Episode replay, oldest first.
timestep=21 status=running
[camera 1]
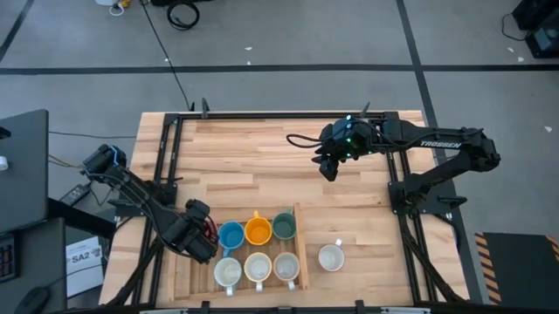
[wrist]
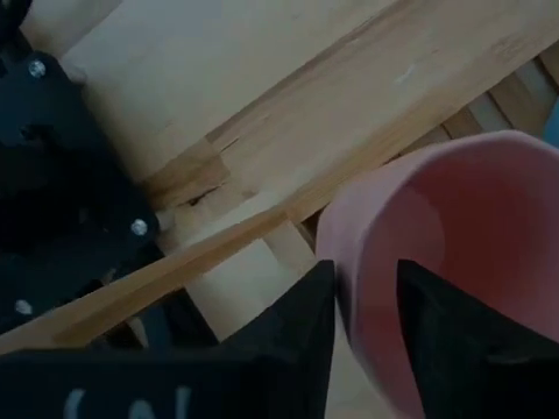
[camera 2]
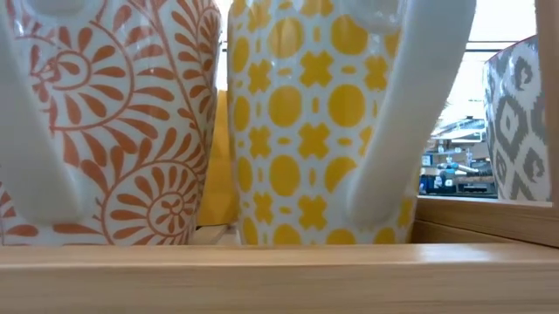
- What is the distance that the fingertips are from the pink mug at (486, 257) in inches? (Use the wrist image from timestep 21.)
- 2.6 in
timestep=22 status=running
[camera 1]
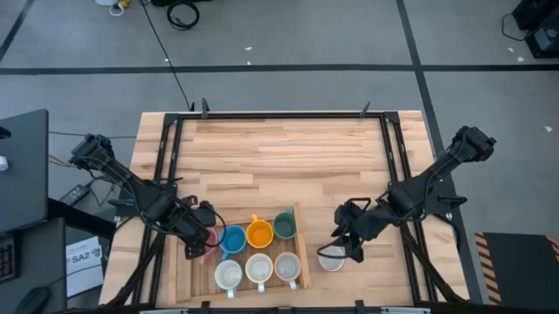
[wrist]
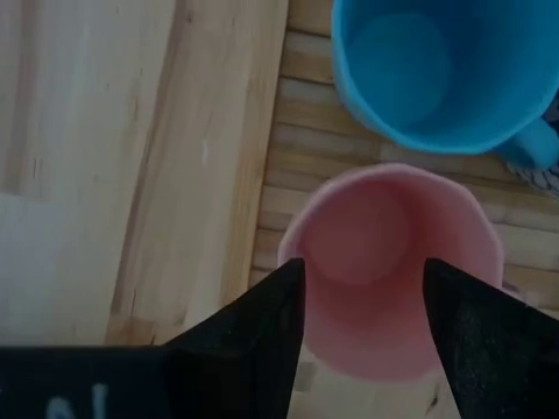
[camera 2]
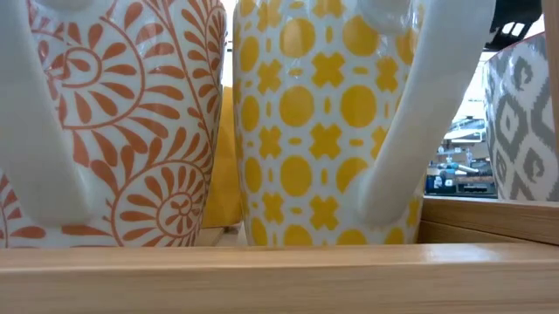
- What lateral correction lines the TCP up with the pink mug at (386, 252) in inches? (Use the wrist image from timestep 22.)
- Right by 0.8 in
